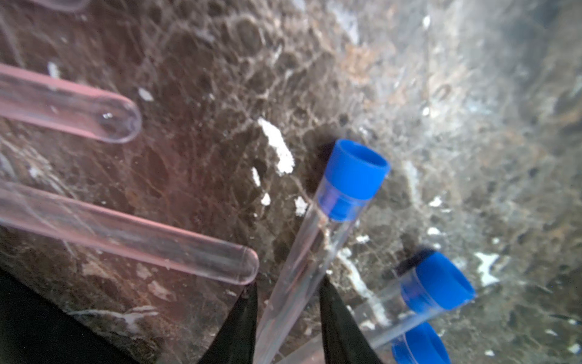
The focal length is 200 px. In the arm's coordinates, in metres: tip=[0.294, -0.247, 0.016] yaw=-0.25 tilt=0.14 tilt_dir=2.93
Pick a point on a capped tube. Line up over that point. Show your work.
Capped tube: pixel (302, 251)
Going straight down, the gripper lands at: (286, 291)
Error right in the picture ≈ 0.008 m
Error up in the picture ≈ 0.026 m
Picture right, in the arm's axes = (cos(yaw), sin(yaw)) = (cos(-0.25), sin(-0.25)) = (0.969, -0.247)
Picture up, in the arm's axes = (-sin(yaw), cos(yaw)) = (0.247, 0.969)
Move = error right × picture right + error up × picture up = 0.008 × (0.969, -0.247) + 0.026 × (0.247, 0.969) = (0.014, 0.023) m
New position = tip + move = (0.294, -0.247) + (0.014, 0.023) = (0.308, -0.224) m
Length of the move = √(0.014² + 0.023²) = 0.027 m
Lined up before moving (within 0.02 m)? 0.027 ≥ 0.02, so no
